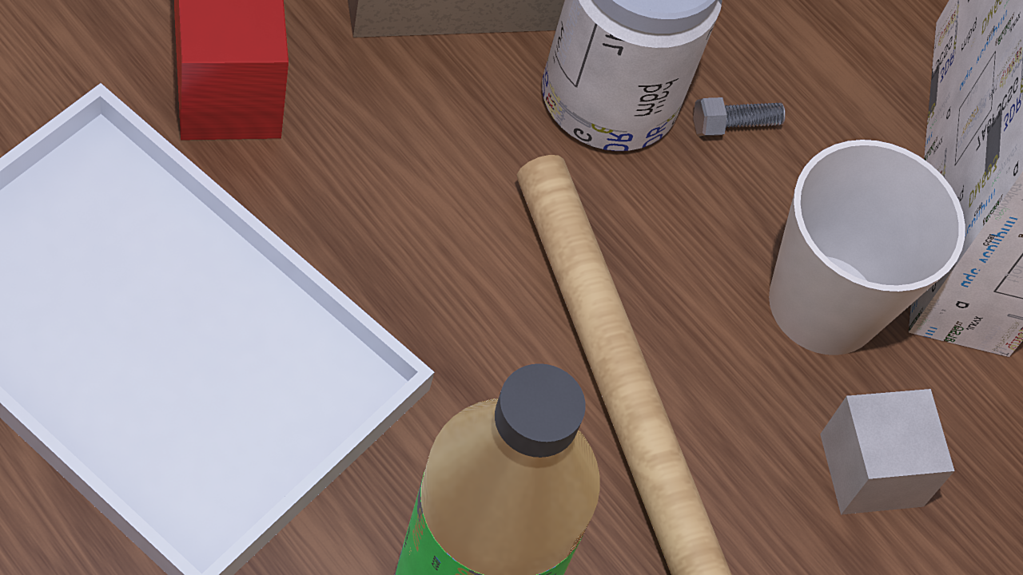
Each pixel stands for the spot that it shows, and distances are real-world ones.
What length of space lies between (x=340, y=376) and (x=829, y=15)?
349 mm

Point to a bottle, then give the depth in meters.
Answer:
[507, 484], 0.693 meters

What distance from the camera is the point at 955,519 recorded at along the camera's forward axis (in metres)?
0.913

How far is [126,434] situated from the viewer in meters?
0.866

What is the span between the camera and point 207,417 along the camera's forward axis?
2.874 feet

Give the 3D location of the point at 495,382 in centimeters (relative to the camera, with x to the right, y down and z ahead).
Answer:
(-0.8, 4.5, 91.1)

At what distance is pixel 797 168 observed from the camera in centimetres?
99.8

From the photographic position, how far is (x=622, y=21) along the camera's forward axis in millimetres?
897

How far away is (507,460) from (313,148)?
1.032 feet

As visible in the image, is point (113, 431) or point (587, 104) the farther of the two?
point (587, 104)

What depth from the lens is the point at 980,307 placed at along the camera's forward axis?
928 millimetres

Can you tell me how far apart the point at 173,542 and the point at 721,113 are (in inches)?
13.79

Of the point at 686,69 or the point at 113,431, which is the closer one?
the point at 113,431

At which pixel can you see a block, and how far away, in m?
(886, 451), 0.878 m

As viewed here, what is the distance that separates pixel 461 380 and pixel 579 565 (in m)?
0.104

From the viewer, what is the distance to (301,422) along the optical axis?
2.893 ft

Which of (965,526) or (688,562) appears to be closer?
(688,562)

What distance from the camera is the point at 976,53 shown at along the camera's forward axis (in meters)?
0.958

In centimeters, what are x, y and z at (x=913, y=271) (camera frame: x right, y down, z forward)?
(19.1, -0.8, 92.8)
